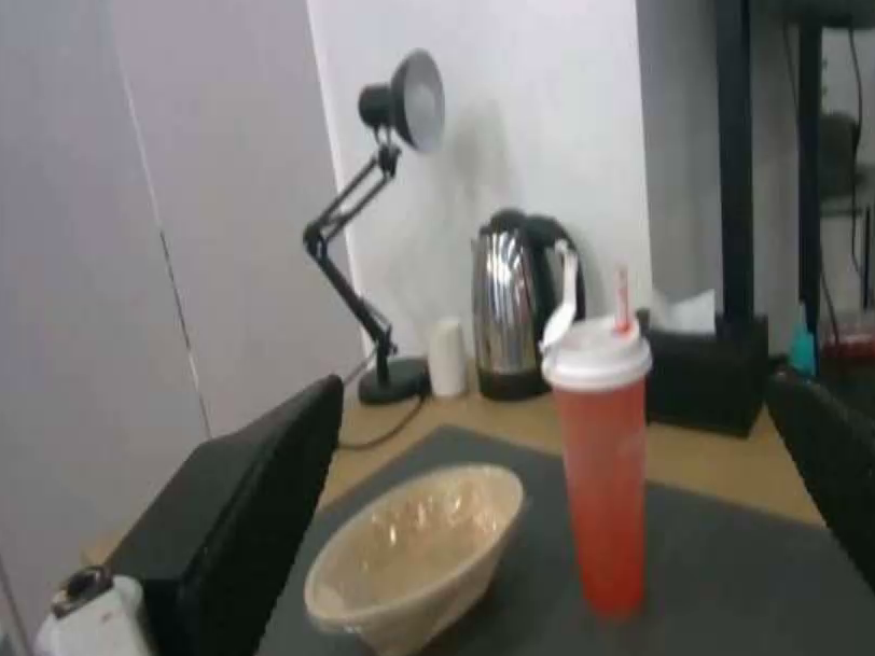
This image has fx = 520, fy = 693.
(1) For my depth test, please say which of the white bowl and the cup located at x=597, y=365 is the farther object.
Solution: the white bowl
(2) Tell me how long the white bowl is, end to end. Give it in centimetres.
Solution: 21 cm
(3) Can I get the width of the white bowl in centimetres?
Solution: 14 cm
